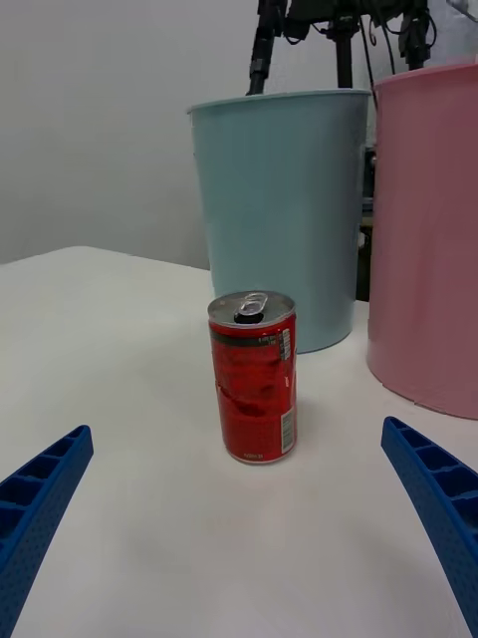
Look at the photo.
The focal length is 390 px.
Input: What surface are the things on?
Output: They are on a smooth white tabletop.
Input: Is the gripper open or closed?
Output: Open
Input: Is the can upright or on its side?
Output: Upright
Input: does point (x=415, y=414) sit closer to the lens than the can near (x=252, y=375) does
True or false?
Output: false
